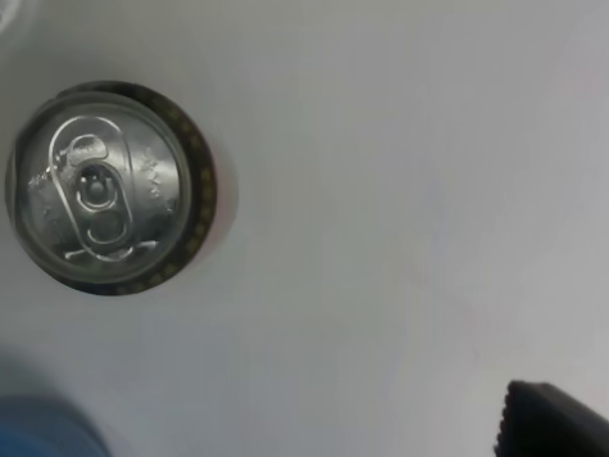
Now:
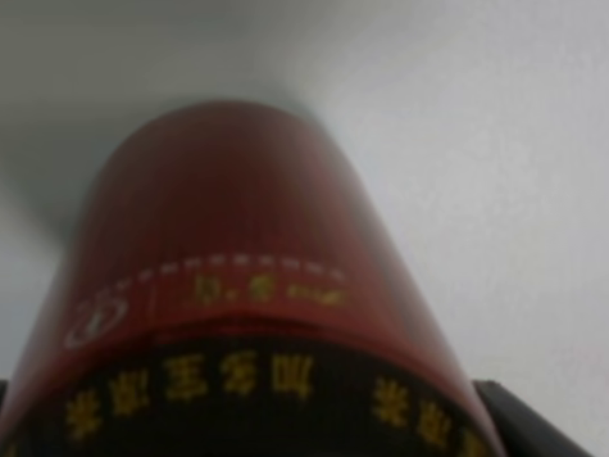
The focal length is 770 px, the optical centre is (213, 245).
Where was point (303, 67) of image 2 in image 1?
[186, 102]
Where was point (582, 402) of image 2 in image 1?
[378, 281]
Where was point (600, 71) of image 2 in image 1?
[335, 87]
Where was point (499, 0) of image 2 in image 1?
[275, 59]
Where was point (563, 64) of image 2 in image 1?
[315, 86]
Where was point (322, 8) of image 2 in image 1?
[191, 73]
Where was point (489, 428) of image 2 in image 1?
on the gripper
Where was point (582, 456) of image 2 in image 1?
on the gripper
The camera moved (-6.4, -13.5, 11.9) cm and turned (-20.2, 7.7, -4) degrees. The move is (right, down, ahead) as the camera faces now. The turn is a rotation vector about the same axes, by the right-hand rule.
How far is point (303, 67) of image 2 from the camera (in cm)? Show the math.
In image 1: (186, 102)
Lens distortion: small
With the camera's turn undone = (186, 102) rotated by (20.2, -7.7, 4) degrees = (91, -223)
Shift in y = -223 - 67 = -290 px
Pixels from centre = -223 - 245 = -468 px
Depth = (focal length * move down - pixels from centre * move ahead) / shift = (770 * (-13.5) - (-468) * 11.9) / (-290) = (-10395 - (-5569.2)) / (-290) = -4825.8 / (-290) = 16.6 cm
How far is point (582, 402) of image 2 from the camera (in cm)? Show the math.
In image 1: (378, 281)
Lens distortion: small
With the camera's turn undone = (378, 281) rotated by (20.2, -7.7, 4) degrees = (283, 12)
Shift in y = 12 - 402 = -390 px
Pixels from centre = 12 - 245 = -233 px
Depth = (focal length * move down - pixels from centre * move ahead) / shift = (770 * (-13.5) - (-233) * 11.9) / (-390) = (-10395 - (-2772.7)) / (-390) = -7622.3 / (-390) = 19.5 cm
